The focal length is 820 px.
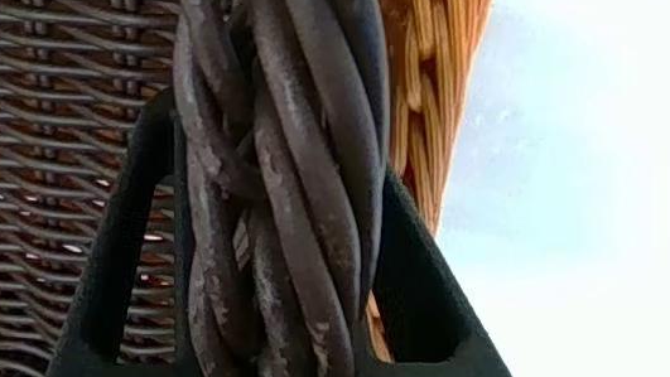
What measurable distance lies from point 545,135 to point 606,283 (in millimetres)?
81

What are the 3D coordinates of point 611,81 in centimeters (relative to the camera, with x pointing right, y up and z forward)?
(12.2, 5.0, 40.2)

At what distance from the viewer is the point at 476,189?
1.433 ft

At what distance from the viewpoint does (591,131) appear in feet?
1.355

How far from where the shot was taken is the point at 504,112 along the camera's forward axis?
0.418 m

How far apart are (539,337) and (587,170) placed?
96 millimetres

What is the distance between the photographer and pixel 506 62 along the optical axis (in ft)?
1.340

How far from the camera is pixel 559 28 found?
39.7cm

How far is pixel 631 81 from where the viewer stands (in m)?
0.399

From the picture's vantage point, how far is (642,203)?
421 mm

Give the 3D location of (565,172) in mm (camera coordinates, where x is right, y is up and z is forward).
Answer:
(107, 9, 423)

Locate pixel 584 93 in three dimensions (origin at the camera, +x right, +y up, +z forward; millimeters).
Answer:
(112, 45, 407)

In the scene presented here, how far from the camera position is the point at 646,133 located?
40.7 centimetres

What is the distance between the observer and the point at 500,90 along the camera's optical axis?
414mm
